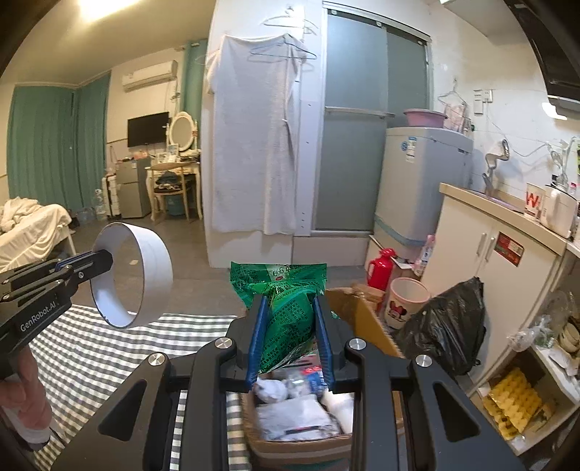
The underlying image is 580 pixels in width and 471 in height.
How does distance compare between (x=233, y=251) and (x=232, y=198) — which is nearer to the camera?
(x=232, y=198)

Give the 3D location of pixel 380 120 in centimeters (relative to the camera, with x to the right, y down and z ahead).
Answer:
(62.0, -84.0, 128.3)

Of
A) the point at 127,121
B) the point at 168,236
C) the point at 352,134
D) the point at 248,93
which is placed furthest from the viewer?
the point at 127,121

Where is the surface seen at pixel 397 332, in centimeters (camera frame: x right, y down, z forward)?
(52.7, 43.7, 94.0)

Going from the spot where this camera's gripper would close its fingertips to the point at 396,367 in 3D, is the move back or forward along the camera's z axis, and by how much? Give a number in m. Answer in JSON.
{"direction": "back", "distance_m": 0.064}

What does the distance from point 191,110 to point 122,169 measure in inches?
47.78

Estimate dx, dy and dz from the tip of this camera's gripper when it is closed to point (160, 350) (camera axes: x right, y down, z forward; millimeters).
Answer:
(-210, 136, 158)

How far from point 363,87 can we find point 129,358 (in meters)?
1.73

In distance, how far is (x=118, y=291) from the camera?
3.932 ft

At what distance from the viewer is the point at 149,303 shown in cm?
13.1

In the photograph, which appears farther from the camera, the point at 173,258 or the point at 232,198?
the point at 173,258

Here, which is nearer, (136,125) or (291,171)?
(291,171)

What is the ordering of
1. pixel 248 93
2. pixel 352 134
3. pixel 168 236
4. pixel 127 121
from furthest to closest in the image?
pixel 127 121, pixel 168 236, pixel 352 134, pixel 248 93

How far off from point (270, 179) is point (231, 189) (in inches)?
9.85

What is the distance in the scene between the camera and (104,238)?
5.65 inches

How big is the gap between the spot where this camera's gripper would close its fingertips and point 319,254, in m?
1.53

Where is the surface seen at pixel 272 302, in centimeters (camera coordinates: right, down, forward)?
(-0.9, 3.2, 11.7)

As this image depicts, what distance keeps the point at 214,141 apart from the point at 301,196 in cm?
66.5

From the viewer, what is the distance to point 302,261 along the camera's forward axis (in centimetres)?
165.6

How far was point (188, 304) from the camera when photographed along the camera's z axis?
119.4 cm

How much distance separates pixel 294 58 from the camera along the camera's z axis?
102.0 cm

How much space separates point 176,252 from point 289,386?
176.0 centimetres

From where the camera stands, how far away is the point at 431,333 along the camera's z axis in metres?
0.73

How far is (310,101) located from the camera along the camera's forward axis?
47.32 inches

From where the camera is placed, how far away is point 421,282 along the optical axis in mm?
1108

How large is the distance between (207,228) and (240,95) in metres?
0.89

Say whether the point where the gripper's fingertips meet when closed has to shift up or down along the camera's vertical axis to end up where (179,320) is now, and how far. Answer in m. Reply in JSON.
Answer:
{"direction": "down", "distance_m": 0.102}
